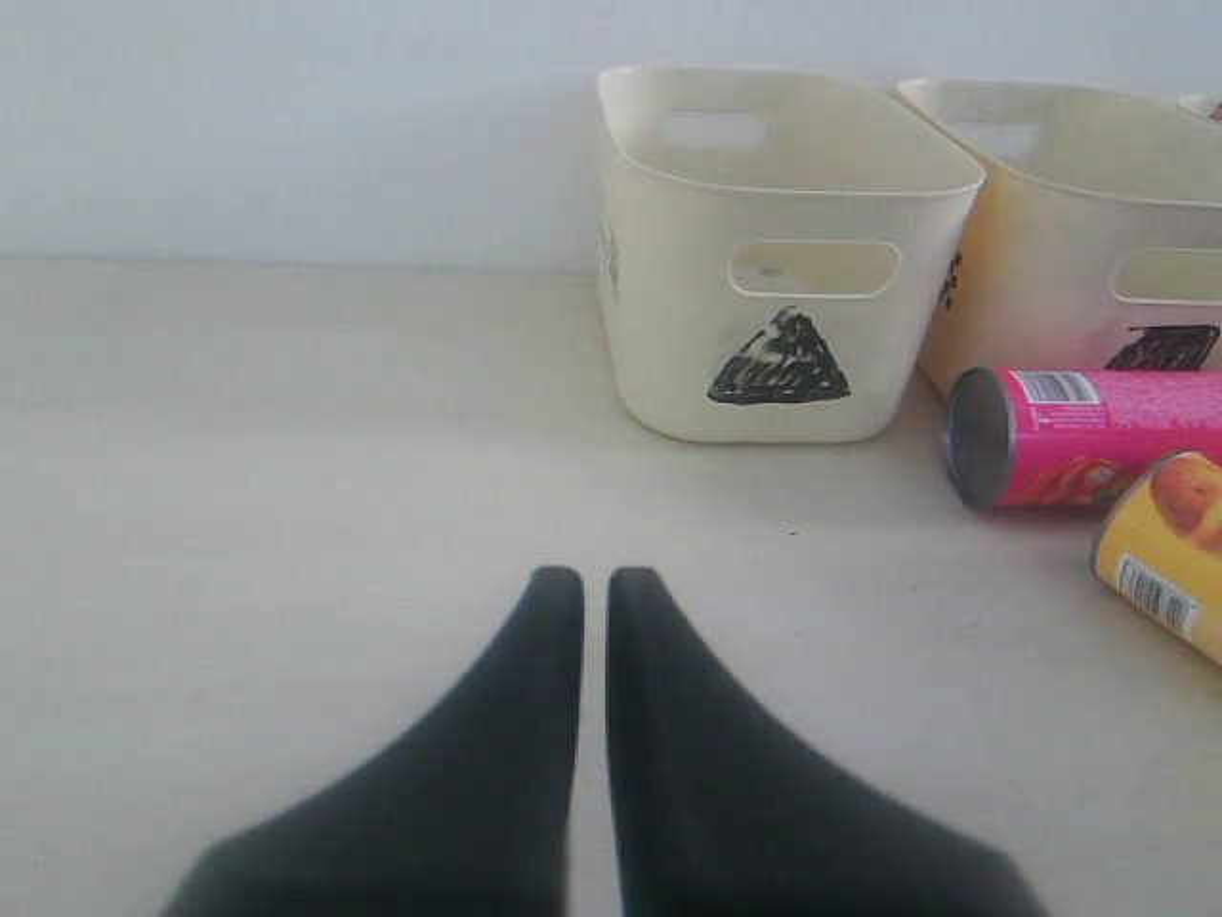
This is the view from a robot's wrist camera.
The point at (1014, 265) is 9.9 cm above the work surface.
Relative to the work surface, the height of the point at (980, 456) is 2.7 cm.
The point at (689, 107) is 12.4 cm above the work surface.
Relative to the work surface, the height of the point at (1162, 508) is 5.1 cm.
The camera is 27.1 cm above the work surface.
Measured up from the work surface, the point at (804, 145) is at 10.4 cm.
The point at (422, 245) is 1.9 cm above the work surface.
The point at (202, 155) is 7.9 cm above the work surface.
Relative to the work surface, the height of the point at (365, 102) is 11.7 cm.
